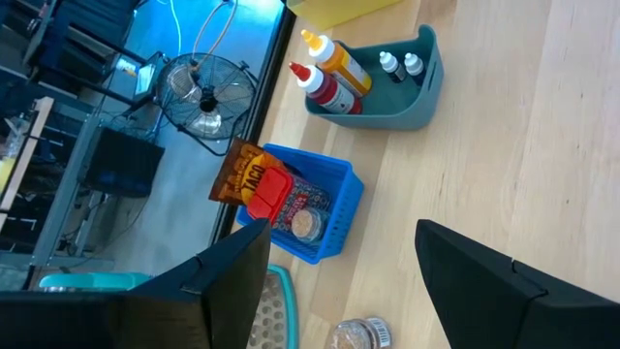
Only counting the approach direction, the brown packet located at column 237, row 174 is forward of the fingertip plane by 25 centimeters.
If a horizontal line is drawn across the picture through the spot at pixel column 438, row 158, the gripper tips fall below it.
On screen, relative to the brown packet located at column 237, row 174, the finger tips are lower.
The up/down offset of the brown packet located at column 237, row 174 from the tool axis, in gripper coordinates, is 7 centimeters down.
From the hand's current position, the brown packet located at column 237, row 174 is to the left.
